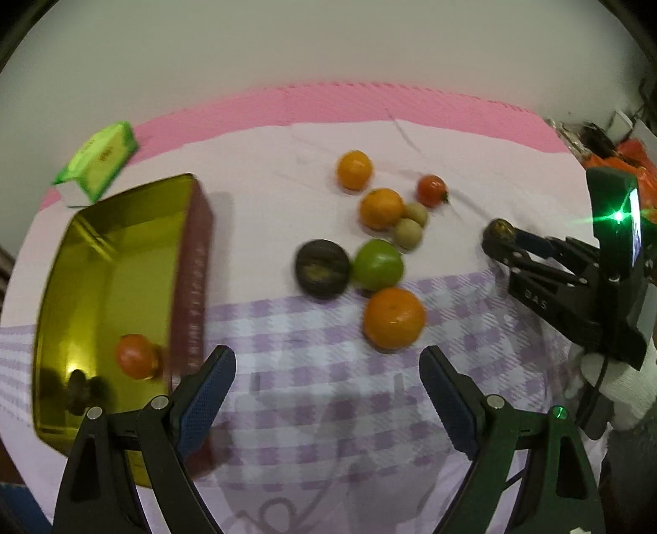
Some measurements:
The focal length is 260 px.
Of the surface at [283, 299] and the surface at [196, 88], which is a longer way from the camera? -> surface at [196, 88]
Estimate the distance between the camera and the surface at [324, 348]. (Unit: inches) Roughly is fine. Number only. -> 7
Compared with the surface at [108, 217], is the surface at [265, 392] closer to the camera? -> yes
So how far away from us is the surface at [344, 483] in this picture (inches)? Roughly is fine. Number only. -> 5
